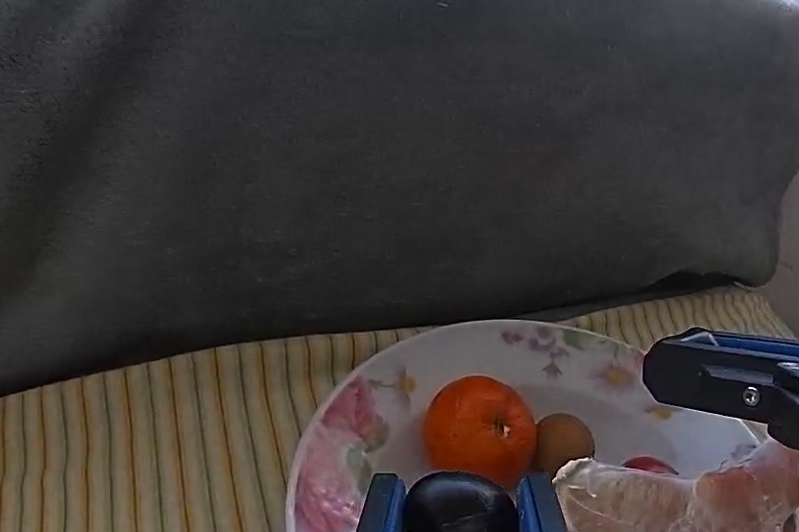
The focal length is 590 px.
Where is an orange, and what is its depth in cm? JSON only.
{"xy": [475, 427], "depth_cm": 19.4}
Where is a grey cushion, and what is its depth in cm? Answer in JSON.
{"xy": [49, 136], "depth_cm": 14.5}
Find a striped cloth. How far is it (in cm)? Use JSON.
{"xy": [91, 509], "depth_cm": 17.4}
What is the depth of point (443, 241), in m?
0.249
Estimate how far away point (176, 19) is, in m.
0.148
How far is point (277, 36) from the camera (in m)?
0.168
